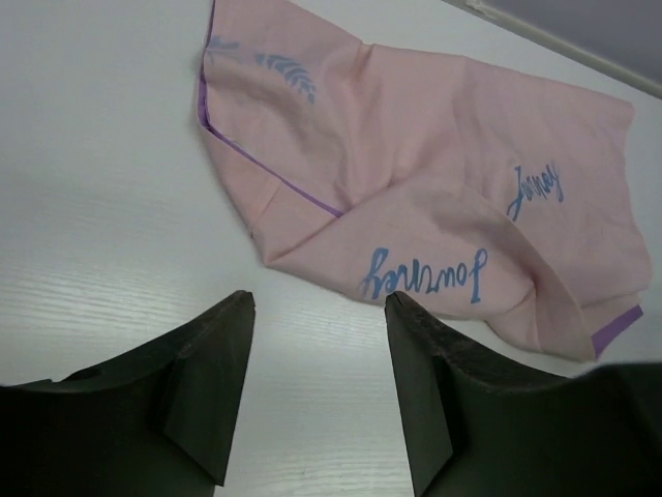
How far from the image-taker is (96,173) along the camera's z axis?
297mm

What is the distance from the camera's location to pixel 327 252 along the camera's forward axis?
34.5cm

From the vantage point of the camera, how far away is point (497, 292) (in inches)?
15.15

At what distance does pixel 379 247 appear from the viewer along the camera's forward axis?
0.363 meters

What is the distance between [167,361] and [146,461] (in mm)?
20

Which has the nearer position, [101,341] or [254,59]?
[101,341]

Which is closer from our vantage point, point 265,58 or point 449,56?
point 265,58

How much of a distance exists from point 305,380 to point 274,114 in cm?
22.9

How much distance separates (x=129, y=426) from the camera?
0.063 m

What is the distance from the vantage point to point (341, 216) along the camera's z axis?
359 millimetres

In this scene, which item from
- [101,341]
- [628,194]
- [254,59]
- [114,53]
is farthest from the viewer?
[628,194]

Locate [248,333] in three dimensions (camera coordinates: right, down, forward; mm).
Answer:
(-31, 29, 148)

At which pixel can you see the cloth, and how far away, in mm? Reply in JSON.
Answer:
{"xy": [414, 176], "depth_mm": 387}

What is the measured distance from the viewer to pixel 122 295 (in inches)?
11.31

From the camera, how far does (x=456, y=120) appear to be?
0.433m

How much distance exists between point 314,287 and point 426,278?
10.3 cm

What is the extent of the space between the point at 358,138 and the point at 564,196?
266 millimetres

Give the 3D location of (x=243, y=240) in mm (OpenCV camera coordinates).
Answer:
(-73, -11, 326)
